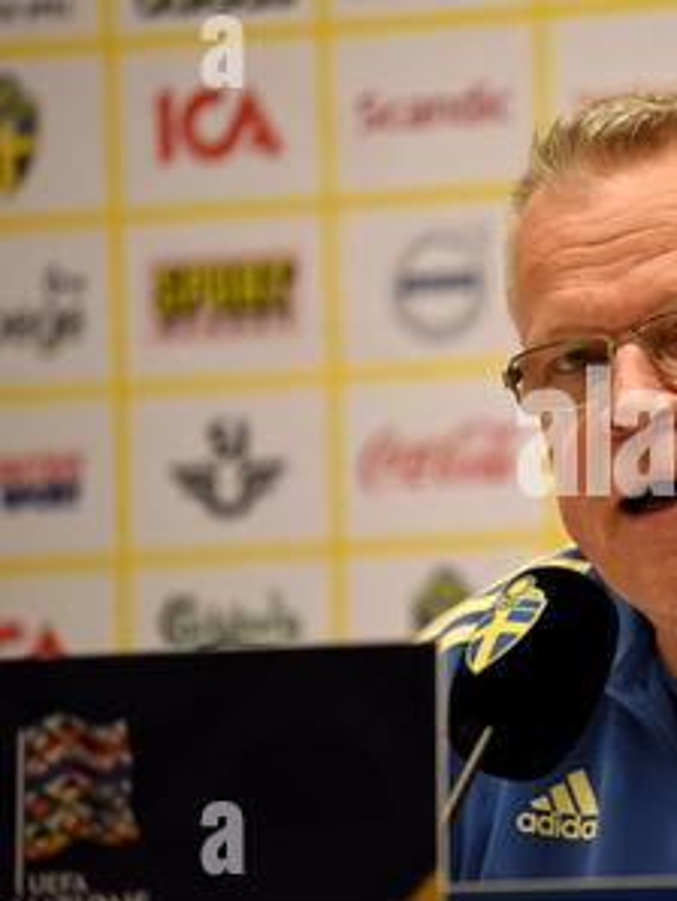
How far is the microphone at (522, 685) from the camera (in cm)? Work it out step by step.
Edges: (533, 566), (533, 779)
Real size parallel to the image plane: about 9.3 cm
Apparent size = 779 - 566 = 213 px
Focal length: about 4570 px
Depth = focal length * real size / apparent size = 4570 * 9.3 / 213 = 199.5 cm
